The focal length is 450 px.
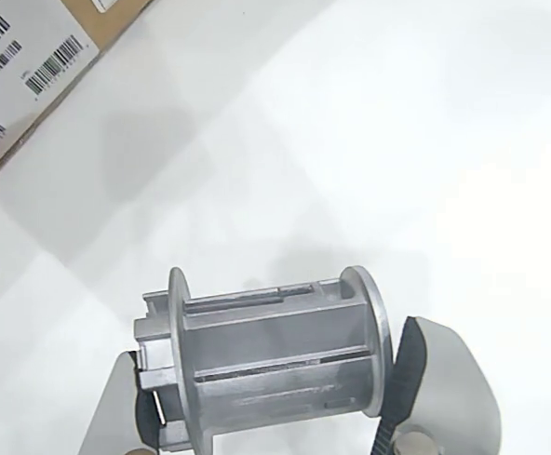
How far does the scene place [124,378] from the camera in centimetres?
10.1

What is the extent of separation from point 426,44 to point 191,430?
21.2cm

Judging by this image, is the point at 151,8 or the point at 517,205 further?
the point at 151,8

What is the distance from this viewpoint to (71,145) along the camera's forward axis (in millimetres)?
254

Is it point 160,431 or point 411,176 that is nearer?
point 160,431

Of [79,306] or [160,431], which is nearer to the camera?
[160,431]

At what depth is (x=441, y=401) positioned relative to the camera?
0.080m

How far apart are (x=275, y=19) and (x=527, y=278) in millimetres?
177

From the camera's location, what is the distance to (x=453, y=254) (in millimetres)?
201

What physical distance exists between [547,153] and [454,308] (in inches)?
3.24

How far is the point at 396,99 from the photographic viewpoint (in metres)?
0.228

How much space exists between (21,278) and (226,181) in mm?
118

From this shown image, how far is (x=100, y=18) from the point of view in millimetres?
251

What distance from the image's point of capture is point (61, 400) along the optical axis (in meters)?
0.213

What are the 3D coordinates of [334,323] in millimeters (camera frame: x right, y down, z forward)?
(13, 23, 103)

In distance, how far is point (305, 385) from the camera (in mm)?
99

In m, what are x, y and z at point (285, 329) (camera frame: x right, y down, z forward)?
(0.001, 0.025, 0.102)
